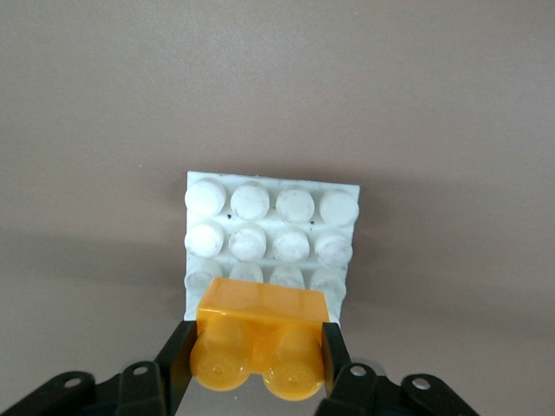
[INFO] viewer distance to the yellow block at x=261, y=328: 5.8 in
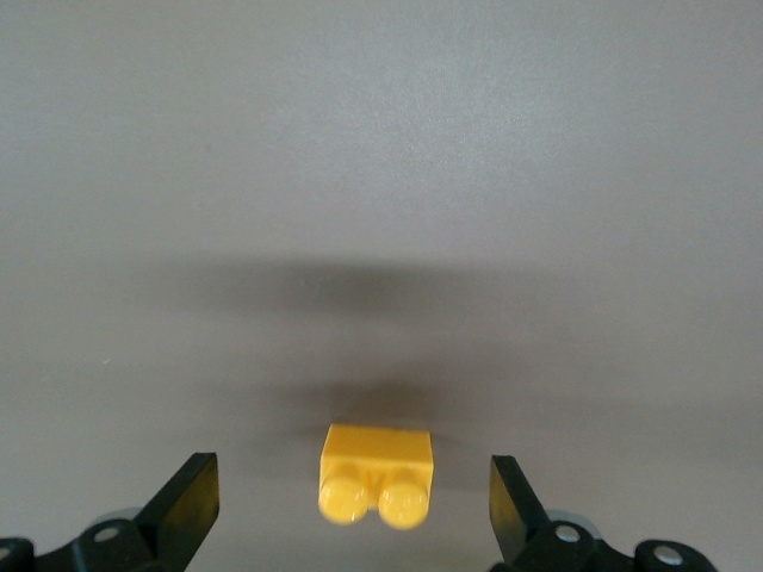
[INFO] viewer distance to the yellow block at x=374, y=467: 9.8 in
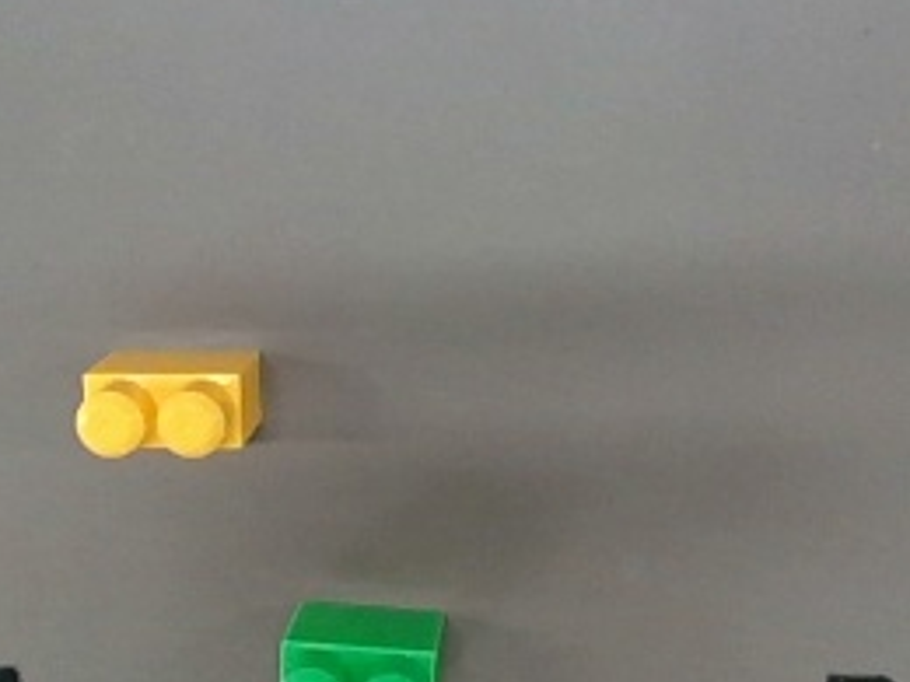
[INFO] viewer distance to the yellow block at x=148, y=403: 20.5 in
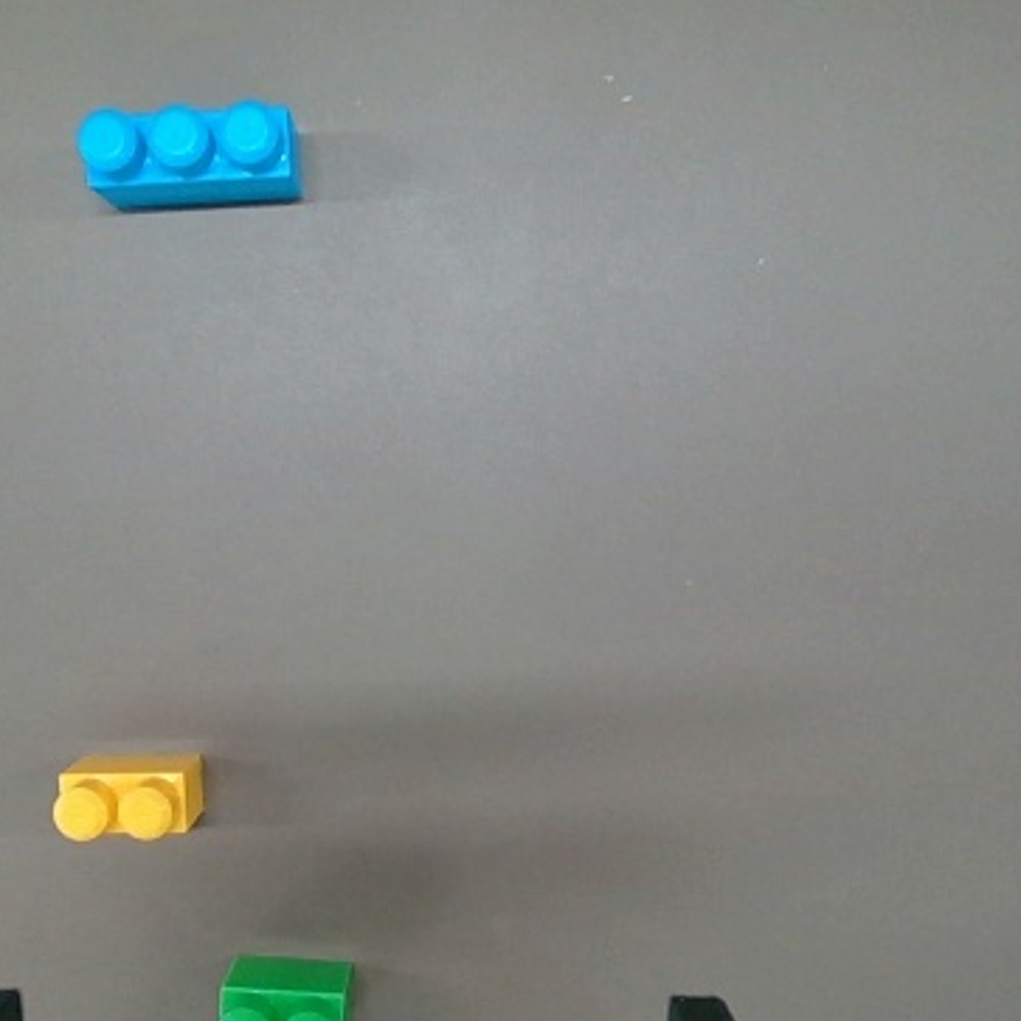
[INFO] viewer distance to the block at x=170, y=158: 19.1 in
